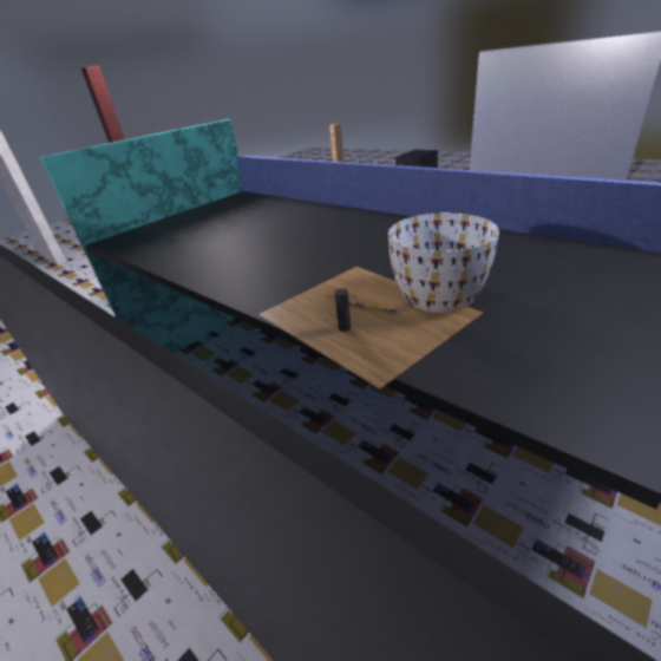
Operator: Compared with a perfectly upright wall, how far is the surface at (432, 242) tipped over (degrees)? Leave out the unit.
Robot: 9
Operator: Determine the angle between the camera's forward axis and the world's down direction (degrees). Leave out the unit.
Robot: 57
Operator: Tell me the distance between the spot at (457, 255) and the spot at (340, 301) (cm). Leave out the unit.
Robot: 24.1
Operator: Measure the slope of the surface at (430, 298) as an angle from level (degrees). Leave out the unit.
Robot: 73
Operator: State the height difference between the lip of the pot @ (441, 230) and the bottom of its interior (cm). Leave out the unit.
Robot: 14.9
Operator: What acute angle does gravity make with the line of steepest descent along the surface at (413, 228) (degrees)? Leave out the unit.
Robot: 3
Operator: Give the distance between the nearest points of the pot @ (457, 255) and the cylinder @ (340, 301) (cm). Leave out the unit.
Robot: 12.7
